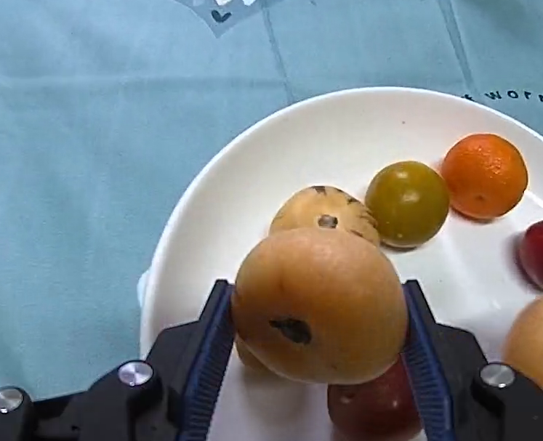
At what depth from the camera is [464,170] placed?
0.651 feet

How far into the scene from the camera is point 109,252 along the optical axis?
20.0 centimetres

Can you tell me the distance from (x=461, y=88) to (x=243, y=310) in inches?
9.76

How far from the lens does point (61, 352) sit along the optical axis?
6.84 inches

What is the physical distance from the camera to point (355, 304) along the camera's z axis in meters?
0.099

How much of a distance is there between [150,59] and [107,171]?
0.089 m

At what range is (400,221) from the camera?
0.620ft

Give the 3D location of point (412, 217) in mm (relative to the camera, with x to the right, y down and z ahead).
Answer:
(61, -1, 188)

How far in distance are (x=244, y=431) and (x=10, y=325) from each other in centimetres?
11.3

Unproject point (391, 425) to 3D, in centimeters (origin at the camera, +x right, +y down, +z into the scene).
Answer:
(4.0, 7.3, 14.1)

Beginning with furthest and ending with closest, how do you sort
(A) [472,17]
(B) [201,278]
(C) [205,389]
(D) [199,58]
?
1. (A) [472,17]
2. (D) [199,58]
3. (B) [201,278]
4. (C) [205,389]

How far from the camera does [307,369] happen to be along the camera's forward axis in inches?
4.31

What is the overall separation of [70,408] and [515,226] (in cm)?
22.8

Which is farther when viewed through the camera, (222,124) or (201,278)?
(222,124)

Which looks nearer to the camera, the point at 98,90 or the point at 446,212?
the point at 446,212

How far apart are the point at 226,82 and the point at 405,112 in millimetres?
109

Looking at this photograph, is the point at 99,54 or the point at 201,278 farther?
the point at 99,54

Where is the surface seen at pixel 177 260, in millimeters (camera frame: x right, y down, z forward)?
(-37, 16, 172)

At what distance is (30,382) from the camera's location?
6.49 inches

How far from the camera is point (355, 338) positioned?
10.0cm

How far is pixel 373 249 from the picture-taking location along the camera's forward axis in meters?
0.107

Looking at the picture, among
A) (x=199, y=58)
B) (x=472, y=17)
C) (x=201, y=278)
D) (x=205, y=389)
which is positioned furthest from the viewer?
(x=472, y=17)

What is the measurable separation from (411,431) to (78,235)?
0.169 m
